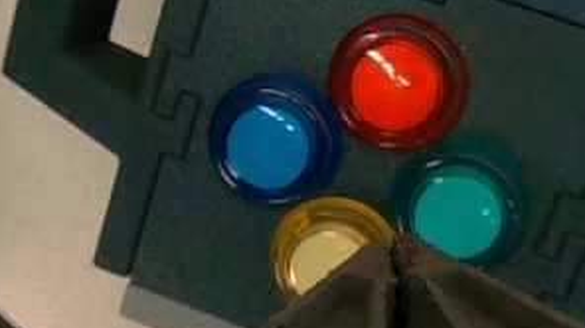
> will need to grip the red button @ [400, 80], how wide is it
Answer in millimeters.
33 millimeters.
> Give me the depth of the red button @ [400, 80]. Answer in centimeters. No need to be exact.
19 centimeters.
